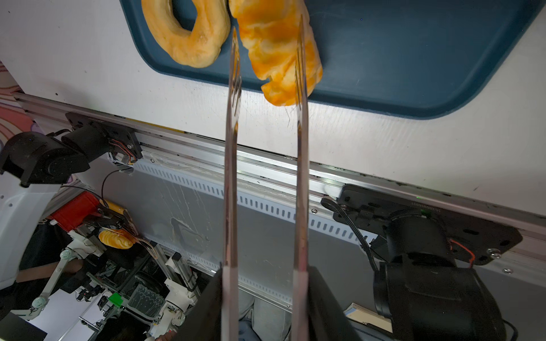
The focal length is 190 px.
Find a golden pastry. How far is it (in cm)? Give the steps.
Pixel: (268, 19)
Opposite edges: (249, 56), (312, 33)
Apparent span = sqrt((312 - 249)**2 + (56 - 33)**2) = 67 px
Real span ~ 5.9 cm
Depth = focal length * real span / apparent span = 190 * 5.9 / 67 = 16.7 cm
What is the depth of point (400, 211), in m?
0.24
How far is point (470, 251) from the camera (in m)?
0.25
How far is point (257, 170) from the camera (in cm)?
32.6
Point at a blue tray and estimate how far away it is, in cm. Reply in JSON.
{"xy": [412, 56], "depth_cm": 17.1}
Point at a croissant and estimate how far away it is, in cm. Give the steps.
Pixel: (118, 239)
Opposite edges: (99, 239), (135, 239)
Apparent span = 135 - 99 = 36 px
Real span ~ 13.3 cm
Depth = focal length * real span / apparent span = 190 * 13.3 / 36 = 70.2 cm
